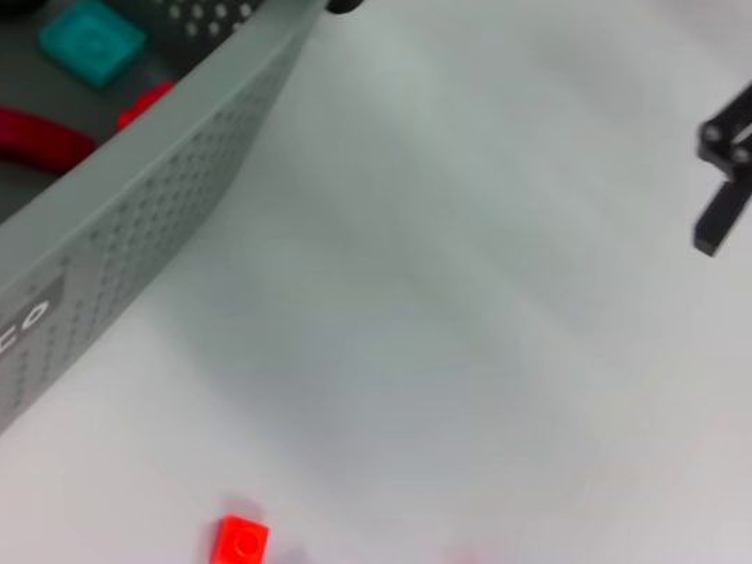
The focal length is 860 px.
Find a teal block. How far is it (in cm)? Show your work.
Position in the image: (93, 41)
Opposite edges: (58, 17), (125, 66)
Size in pixels = √((125 - 58)² + (66 - 17)²) = 83 px
Physical size ≈ 3.4 cm
Depth = focal length × physical size / size in pixels = 860 × 3.4 / 83 = 35.2 cm
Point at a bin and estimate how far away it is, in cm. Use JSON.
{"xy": [218, 169], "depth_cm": 28.8}
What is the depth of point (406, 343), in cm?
35.3
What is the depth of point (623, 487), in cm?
35.5
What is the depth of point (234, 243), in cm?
35.0
